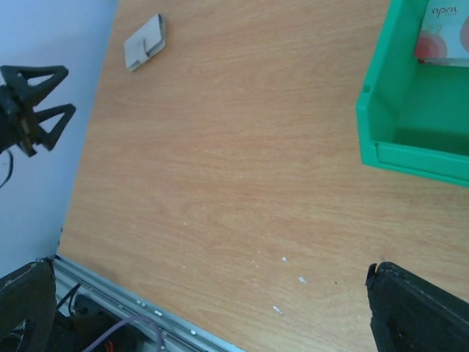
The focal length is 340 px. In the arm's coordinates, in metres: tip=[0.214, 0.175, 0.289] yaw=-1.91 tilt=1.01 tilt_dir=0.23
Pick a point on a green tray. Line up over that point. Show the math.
Green tray: at (421, 113)
Spot straight below the gripper: (419, 280)
Gap right in the image ≈ 0.030 m
Gap up in the image ≈ 0.150 m
Image right, in the arm's axes = (cos(yaw), sin(yaw)) = (cos(-1.91), sin(-1.91)) = (-0.333, -0.943)
Image up, in the arm's axes = (-sin(yaw), cos(yaw)) = (0.943, -0.333)
Move = gap right × image right + gap up × image up = 0.030 × (-0.333, -0.943) + 0.150 × (0.943, -0.333) = (0.131, -0.078) m
Goal = tip + move = (0.214, 0.175) + (0.131, -0.078) = (0.345, 0.097) m
Distance to move = √(0.131² + (-0.078)²) = 0.152 m
Lined up already (within 0.02 m)? 0.152 ≥ 0.02, so no
